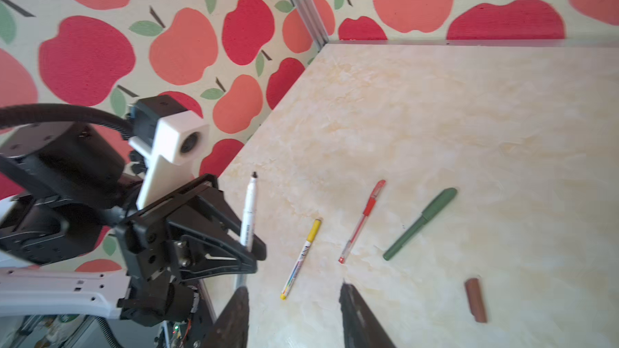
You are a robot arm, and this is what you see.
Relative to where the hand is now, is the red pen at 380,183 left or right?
right
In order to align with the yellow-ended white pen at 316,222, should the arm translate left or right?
right
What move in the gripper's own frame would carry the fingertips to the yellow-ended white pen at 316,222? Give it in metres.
right by 0.043 m / down by 0.186 m / forward by 0.279 m
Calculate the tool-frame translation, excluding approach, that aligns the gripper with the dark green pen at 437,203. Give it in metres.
right by 0.210 m / down by 0.104 m
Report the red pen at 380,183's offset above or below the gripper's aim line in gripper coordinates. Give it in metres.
down by 0.113 m
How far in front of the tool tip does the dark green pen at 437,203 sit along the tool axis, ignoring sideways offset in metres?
approx. 0.217 m
